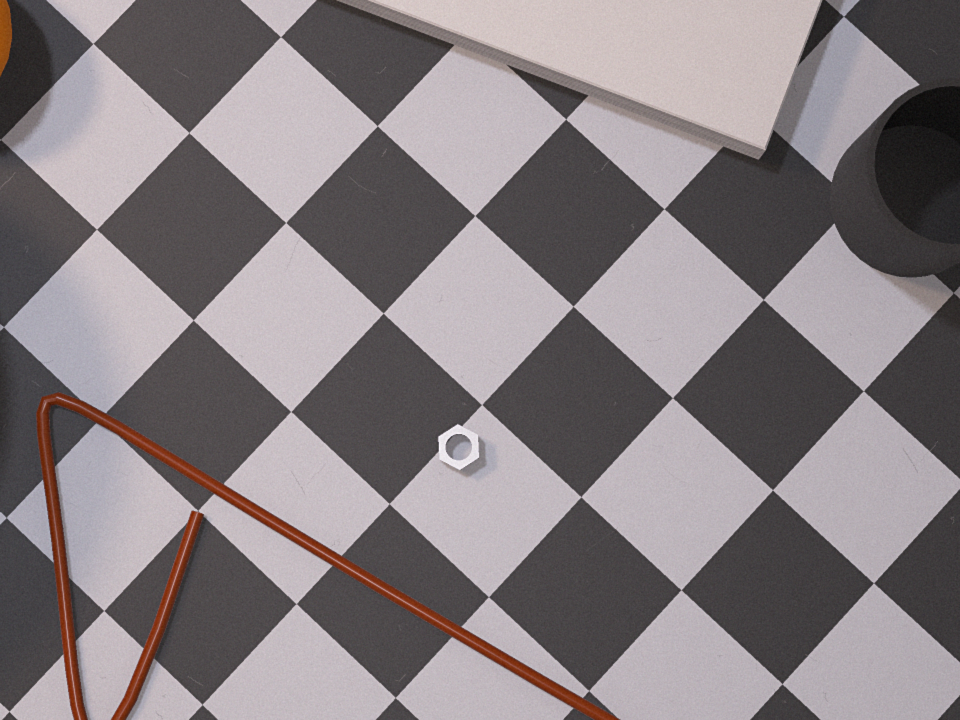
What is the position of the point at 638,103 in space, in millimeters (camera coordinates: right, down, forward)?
(64, -104, 759)

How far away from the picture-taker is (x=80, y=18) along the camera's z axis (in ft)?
2.566

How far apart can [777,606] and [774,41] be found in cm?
23.0

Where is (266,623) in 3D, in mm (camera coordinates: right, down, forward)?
(-87, 107, 761)

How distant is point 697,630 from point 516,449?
104 mm

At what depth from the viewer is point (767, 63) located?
757 millimetres

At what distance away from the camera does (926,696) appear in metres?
0.757

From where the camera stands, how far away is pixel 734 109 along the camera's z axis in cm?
75.6

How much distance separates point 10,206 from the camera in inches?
30.54

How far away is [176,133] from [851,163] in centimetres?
27.7

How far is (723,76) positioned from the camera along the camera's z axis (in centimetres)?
75.7

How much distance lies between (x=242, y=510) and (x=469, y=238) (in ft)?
0.477

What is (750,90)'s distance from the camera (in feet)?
2.482

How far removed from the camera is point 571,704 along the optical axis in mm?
753

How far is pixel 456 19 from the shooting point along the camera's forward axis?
2.492ft

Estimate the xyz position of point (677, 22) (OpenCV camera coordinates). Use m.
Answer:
(0.080, -0.137, 0.759)

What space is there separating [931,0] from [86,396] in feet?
1.274

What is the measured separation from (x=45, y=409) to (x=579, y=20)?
270mm
